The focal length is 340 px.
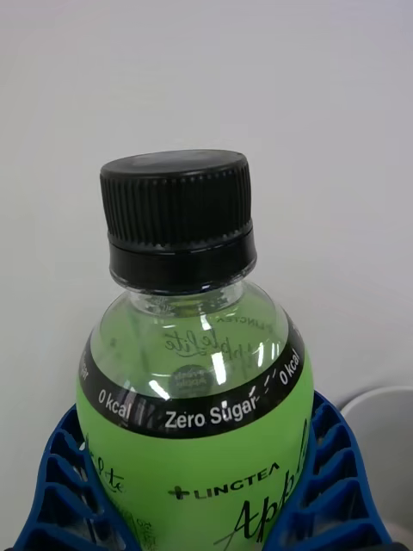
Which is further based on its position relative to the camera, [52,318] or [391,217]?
[391,217]

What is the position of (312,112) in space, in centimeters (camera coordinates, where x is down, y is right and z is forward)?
(-12.8, 8.3, 26.0)

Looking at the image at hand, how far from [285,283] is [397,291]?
0.419 feet

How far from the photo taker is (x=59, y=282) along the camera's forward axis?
23.6 centimetres

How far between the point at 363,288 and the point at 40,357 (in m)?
0.273

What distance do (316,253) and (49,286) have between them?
20.8cm

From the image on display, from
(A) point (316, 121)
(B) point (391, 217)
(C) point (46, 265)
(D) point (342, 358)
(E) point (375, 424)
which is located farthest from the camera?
(E) point (375, 424)

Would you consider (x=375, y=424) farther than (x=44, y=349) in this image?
Yes

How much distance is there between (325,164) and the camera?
269 millimetres

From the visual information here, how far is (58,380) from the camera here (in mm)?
246

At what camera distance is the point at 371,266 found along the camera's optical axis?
30.1 centimetres

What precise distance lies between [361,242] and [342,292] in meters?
0.046

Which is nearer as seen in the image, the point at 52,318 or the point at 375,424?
the point at 52,318

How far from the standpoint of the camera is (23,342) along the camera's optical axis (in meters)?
0.237

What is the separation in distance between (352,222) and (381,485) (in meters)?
0.320

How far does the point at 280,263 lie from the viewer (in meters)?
0.278

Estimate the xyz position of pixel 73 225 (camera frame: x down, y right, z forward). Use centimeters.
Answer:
(-3.6, -9.2, 23.4)

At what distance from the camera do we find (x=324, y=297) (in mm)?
294

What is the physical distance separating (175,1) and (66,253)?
0.190m

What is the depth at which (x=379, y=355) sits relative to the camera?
1.147 feet

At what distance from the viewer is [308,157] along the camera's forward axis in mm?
265

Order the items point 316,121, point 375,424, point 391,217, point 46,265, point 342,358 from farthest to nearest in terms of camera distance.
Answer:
1. point 375,424
2. point 342,358
3. point 391,217
4. point 316,121
5. point 46,265

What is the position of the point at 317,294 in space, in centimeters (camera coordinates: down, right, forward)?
(1.4, 9.7, 29.1)
